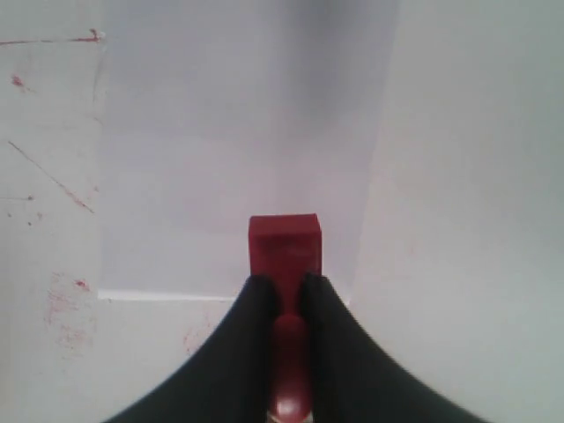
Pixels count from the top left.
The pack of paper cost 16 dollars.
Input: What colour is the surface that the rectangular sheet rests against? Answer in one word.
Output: White
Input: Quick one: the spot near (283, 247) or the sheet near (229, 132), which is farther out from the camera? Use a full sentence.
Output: From the camera's viewpoint, the farther of the sheet near (229, 132) and the spot near (283, 247) is the sheet.
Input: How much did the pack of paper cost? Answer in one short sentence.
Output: The pack of paper cost 16 dollars.
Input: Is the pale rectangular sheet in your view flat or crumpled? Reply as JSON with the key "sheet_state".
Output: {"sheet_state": "flat"}
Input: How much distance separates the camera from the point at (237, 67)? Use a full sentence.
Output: The distance from the camera to the point at (237, 67) is 0.154 m.
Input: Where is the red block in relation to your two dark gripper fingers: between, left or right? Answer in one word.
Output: Between
